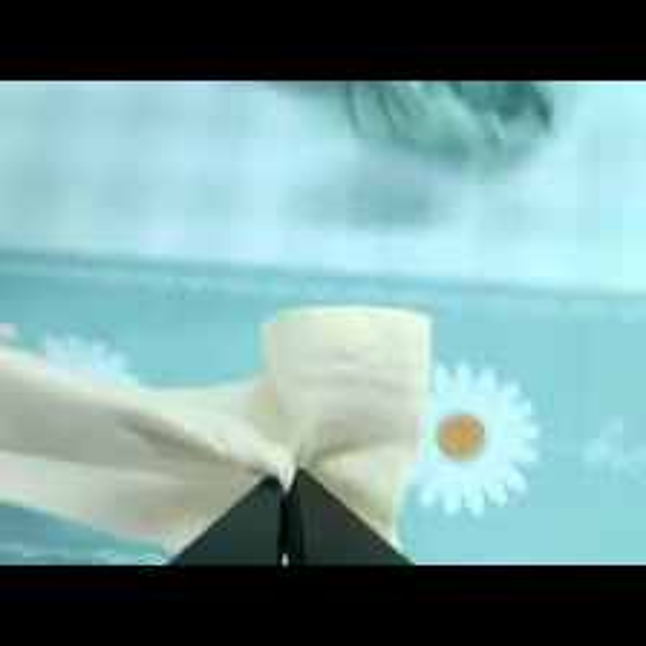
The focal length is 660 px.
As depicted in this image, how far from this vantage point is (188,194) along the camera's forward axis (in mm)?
594

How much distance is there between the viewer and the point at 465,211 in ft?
1.870

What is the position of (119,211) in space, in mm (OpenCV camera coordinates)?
(-144, -132, 593)

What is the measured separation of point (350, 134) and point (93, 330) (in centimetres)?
28.8

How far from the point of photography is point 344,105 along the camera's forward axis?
0.594m

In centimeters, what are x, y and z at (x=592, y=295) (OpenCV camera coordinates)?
(25.9, -5.3, 55.1)

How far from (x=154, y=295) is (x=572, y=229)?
1.182 feet

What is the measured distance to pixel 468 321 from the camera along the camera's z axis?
0.552 m

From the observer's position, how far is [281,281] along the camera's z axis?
56.5cm

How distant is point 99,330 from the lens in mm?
566

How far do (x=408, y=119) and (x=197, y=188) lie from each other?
19.4 cm

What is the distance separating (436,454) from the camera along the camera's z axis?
535 mm

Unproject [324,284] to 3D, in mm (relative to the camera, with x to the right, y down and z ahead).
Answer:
(37, -64, 563)

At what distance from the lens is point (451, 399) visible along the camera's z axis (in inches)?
21.26

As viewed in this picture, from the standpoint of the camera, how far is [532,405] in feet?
1.764

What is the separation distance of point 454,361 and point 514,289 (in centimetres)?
8.1

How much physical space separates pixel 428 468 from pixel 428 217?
21.5cm

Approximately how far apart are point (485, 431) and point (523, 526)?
0.079 metres
